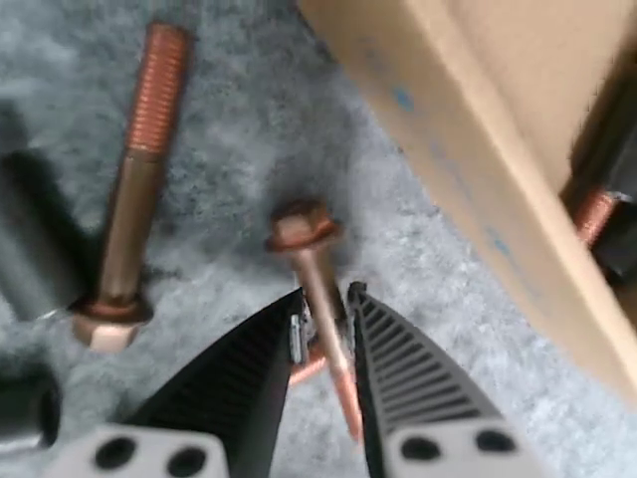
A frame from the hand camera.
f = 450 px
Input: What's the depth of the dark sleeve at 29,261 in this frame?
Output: 10.7 cm
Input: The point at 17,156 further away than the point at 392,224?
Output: no
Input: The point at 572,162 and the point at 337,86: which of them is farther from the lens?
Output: the point at 572,162
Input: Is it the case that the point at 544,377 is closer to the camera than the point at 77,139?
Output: no
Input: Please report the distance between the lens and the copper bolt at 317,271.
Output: 11.9 cm
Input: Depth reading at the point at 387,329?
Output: 10.9 cm
